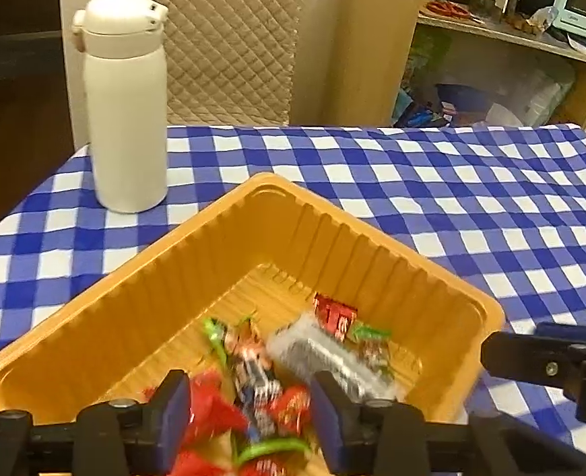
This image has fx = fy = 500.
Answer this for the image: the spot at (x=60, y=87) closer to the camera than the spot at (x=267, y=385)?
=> No.
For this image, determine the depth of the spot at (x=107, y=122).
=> 37.2cm.
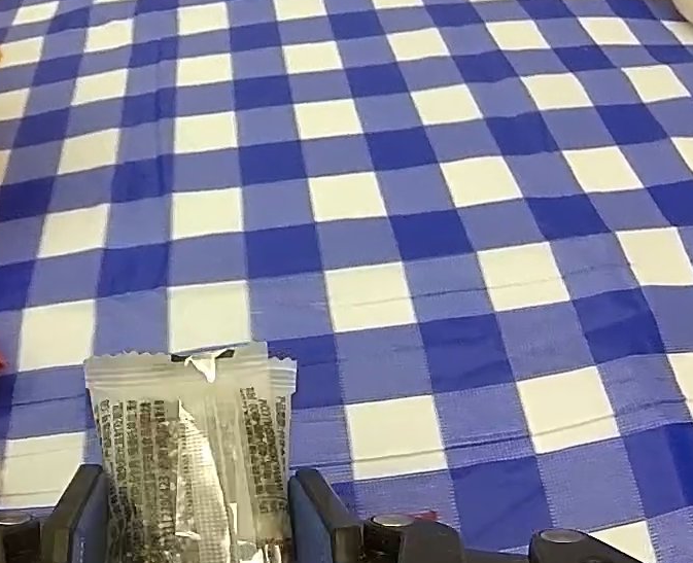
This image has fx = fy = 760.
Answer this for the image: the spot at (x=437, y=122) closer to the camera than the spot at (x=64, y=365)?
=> No.
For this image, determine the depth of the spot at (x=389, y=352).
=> 24.9cm.
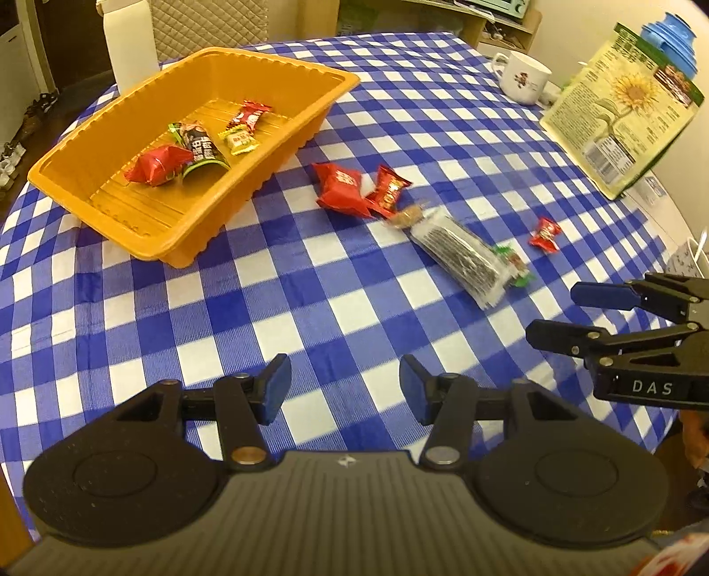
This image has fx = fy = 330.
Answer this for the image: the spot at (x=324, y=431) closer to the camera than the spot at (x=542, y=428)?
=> No.
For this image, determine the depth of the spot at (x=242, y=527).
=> 4.0cm.
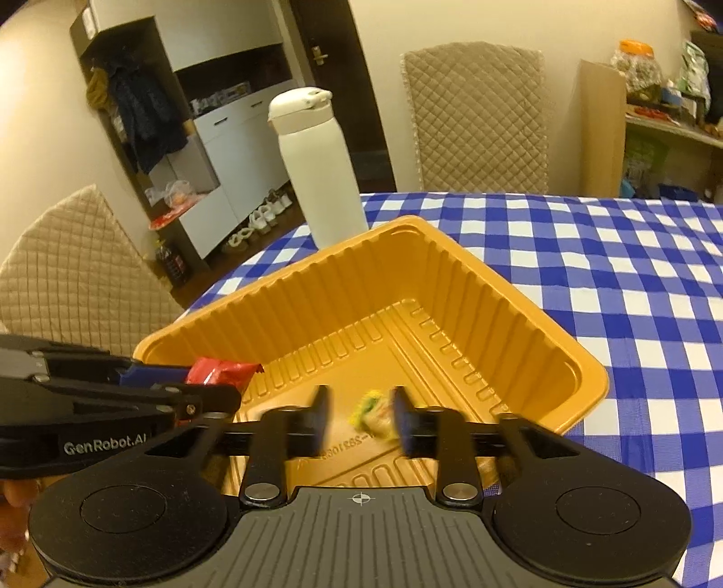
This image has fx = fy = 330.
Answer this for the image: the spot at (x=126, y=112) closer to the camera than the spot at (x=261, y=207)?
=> Yes.
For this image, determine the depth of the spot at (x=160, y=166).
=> 178.7cm.
